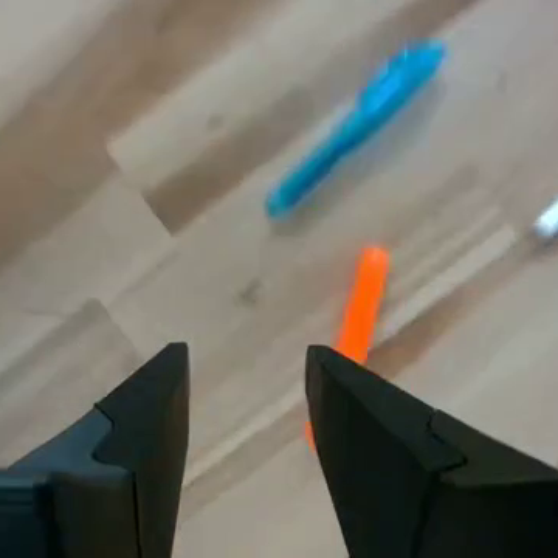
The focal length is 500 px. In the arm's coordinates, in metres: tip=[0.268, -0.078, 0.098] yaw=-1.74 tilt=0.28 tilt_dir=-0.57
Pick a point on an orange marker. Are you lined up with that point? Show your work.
Orange marker: at (355, 338)
Going straight down, the gripper lands at: (208, 306)
Gap right in the image ≈ 0.060 m
Gap up in the image ≈ -0.013 m
Image right, in the arm's axes = (cos(yaw), sin(yaw)) = (cos(-1.74), sin(-1.74)) = (-0.168, -0.986)
Image up, in the arm's axes = (-sin(yaw), cos(yaw)) = (0.986, -0.168)
Move = gap right * image right + gap up * image up = 0.060 * (-0.168, -0.986) + (-0.013) * (0.986, -0.168) = (-0.023, -0.057) m
Goal = tip + move = (0.268, -0.078) + (-0.023, -0.057) = (0.245, -0.135) m
Distance to move = sqrt((-0.023)^2 + (-0.057)^2) = 0.061 m
Lined up (within 0.02 m)? 0.061 >= 0.02, so no
